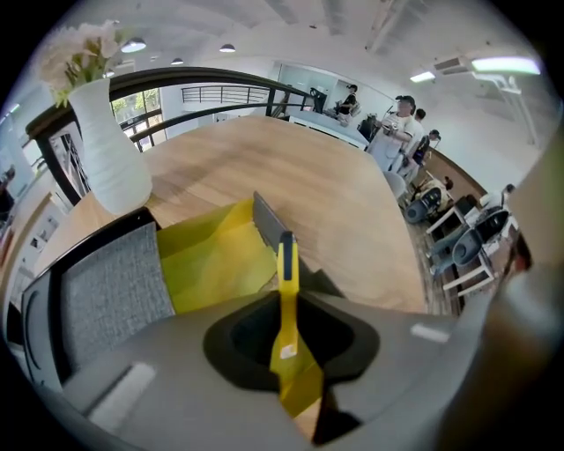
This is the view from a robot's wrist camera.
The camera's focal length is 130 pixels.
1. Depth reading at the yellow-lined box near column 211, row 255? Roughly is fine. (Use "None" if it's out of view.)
159 mm
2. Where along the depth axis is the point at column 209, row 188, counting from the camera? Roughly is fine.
234 mm
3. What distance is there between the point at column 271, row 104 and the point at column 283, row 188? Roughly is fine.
1367 mm
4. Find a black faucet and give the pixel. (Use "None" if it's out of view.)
None
